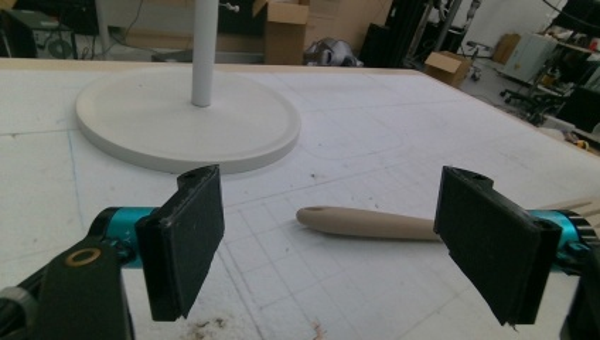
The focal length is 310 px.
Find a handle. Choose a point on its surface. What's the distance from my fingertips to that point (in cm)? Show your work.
Where the fingertips would meet: at (326, 190), depth ~ 11.4 cm
Handle: at (344, 221), depth ~ 21.2 cm
Forward = object depth - fingertip depth = 21.2 - 11.4 = 9.8 cm
Right of the fingertips ~ 2.1 cm
Down from the fingertips ~ 2.8 cm
Straight-line distance = sqrt(forward**2 + right**2 + down**2) = sqrt(9.8**2 + 2.1**2 + 2.8**2) = 10.4 cm
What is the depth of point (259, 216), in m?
0.22
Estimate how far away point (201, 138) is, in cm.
26.5
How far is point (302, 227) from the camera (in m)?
0.22
